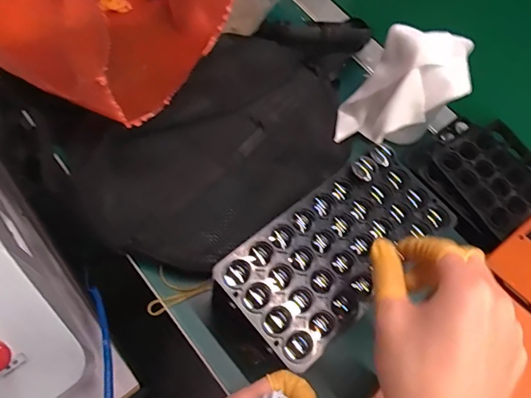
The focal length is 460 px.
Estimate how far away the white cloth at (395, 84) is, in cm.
44.7
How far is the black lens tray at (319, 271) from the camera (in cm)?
37.3
